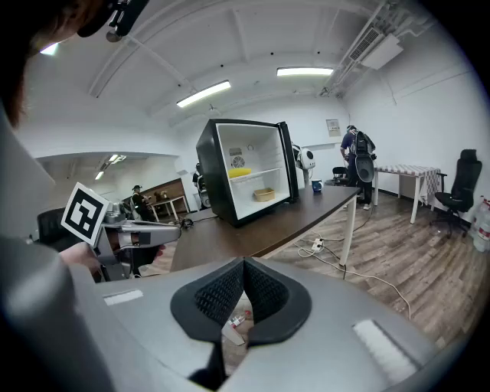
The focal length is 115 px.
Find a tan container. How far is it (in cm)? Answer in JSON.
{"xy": [265, 194], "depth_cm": 65.0}
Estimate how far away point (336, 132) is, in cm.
277.7
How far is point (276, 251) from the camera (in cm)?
36.6
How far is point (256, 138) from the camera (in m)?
0.72
